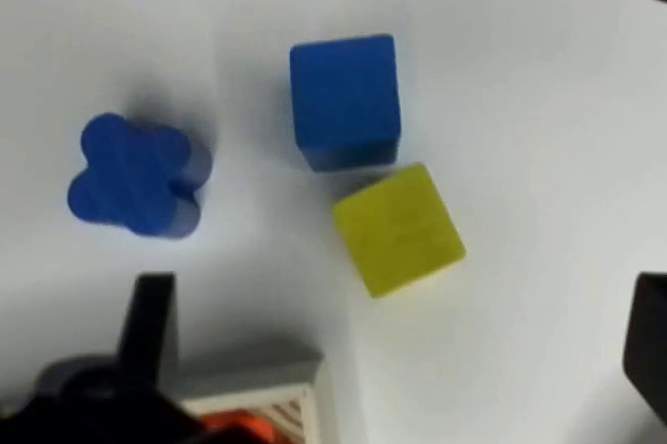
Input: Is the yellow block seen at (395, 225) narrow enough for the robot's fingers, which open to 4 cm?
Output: yes
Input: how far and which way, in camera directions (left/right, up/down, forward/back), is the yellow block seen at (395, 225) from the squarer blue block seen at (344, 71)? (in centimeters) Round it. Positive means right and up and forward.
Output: (+1, -4, +0)
